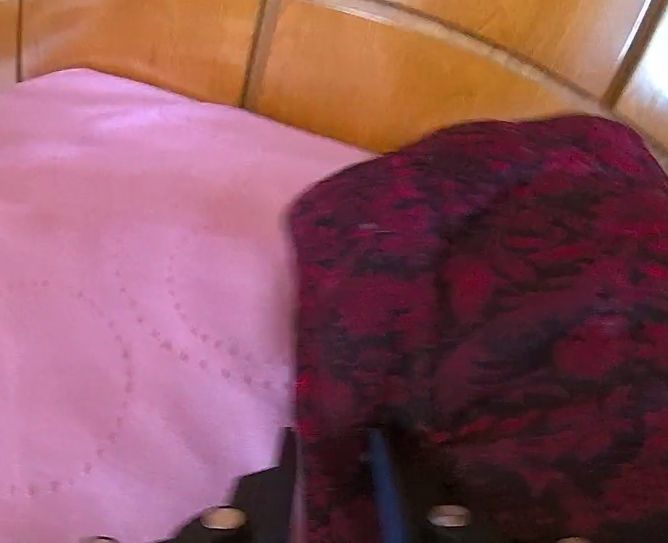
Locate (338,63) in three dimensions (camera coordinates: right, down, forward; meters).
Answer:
(0.004, -0.229, 0.410)

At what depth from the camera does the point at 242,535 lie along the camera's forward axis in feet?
0.218

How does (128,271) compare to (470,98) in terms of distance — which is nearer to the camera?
(128,271)

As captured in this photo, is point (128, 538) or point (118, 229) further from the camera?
point (118, 229)

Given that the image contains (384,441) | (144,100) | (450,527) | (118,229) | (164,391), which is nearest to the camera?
(450,527)

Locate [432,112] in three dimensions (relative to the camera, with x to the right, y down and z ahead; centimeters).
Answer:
(10.7, -18.0, 42.6)

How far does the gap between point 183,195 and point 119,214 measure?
46 millimetres

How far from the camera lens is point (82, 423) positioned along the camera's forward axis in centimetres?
13.7

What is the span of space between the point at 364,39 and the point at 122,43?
0.965 ft

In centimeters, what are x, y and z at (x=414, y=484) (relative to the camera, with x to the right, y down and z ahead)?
(1.8, 4.7, 8.2)

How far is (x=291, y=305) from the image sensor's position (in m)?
0.213

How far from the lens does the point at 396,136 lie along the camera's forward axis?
17.69 inches

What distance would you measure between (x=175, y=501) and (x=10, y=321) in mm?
123

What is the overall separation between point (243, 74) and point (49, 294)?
1.142 ft

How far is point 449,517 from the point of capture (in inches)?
2.70

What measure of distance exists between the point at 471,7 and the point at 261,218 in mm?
320

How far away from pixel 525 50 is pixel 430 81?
0.369ft

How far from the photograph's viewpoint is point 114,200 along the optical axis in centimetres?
23.9

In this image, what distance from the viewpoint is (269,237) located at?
24.8 cm

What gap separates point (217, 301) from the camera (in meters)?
0.202

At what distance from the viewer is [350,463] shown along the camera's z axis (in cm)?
11.0

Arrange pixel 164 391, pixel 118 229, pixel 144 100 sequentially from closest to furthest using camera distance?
pixel 164 391 → pixel 118 229 → pixel 144 100

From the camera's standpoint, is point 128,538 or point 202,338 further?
point 202,338
